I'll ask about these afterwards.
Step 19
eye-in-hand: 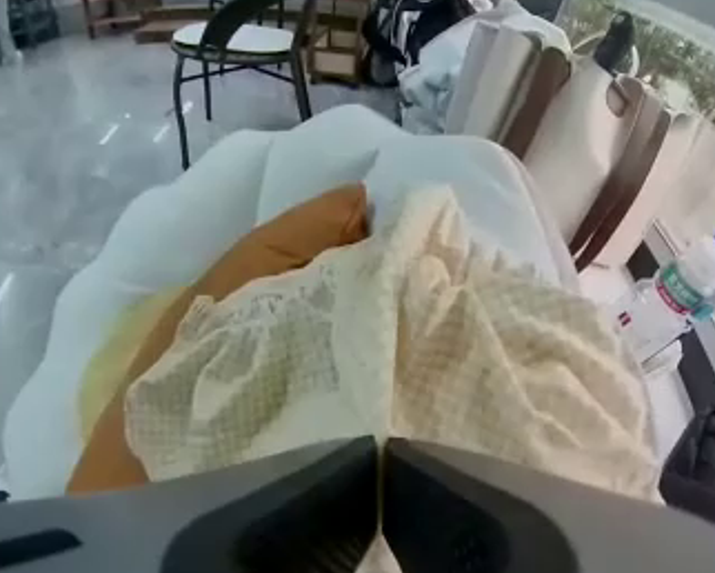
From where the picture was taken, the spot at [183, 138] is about 40.3 inches away.
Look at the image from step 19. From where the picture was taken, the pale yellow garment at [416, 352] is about 5.8 inches away.
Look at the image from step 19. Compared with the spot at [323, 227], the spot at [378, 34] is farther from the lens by 33.6 inches.
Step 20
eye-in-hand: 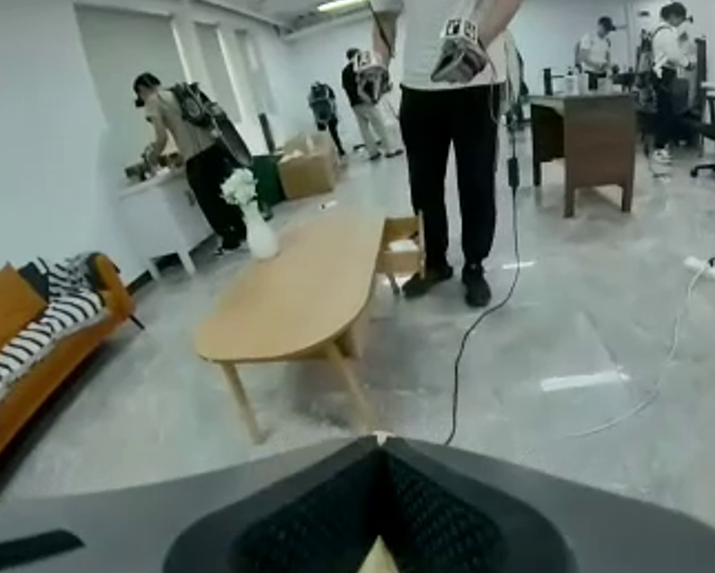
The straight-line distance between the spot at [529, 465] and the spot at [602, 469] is 7.6 inches.
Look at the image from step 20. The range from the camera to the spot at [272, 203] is 151.5 inches.
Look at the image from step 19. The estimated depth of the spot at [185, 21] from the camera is 82.5 inches.
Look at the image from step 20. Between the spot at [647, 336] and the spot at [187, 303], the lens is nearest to the spot at [647, 336].
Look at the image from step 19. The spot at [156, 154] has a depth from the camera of 45.2 inches.
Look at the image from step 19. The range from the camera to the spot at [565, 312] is 5.7 inches.
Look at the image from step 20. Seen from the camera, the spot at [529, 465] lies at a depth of 29.9 inches.
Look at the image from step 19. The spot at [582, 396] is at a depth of 4.8 inches.
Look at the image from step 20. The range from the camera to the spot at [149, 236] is 101.1 inches.
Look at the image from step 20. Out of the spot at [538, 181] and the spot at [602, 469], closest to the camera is the spot at [602, 469].
